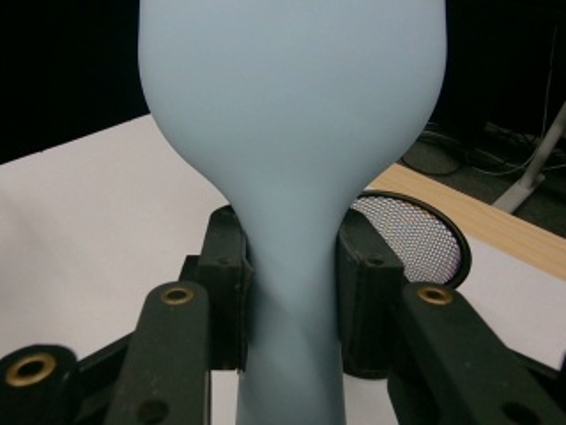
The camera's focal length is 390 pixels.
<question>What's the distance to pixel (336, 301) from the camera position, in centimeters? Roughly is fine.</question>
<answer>I'd estimate 9 centimeters.</answer>
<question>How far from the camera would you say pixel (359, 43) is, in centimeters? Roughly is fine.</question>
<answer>Estimated at 7 centimeters.</answer>
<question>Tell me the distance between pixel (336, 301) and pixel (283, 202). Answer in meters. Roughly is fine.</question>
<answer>It's about 0.03 meters.</answer>
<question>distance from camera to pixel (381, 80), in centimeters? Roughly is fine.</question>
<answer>I'd estimate 8 centimeters.</answer>
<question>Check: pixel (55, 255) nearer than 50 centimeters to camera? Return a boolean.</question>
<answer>true</answer>
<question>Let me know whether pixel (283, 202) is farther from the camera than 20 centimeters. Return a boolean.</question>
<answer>false</answer>
